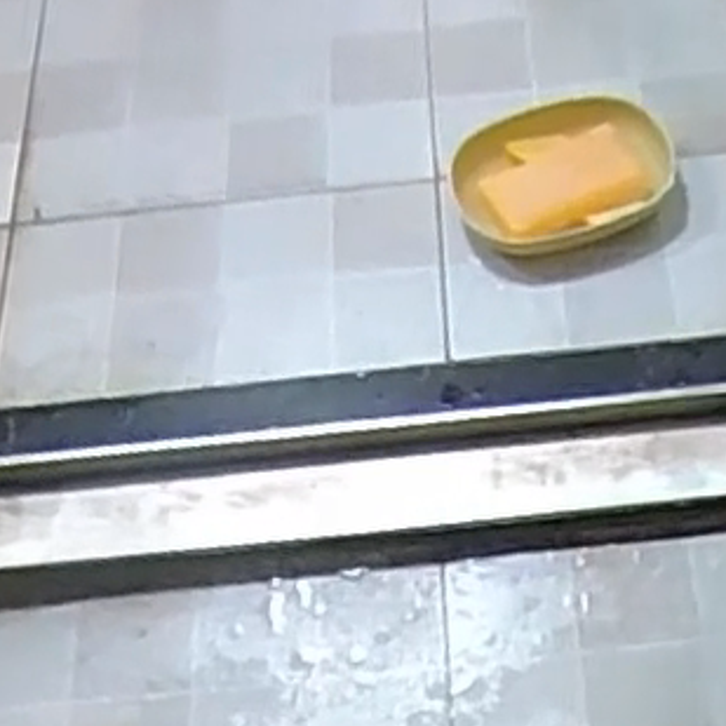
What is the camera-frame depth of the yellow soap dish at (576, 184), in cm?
94.9
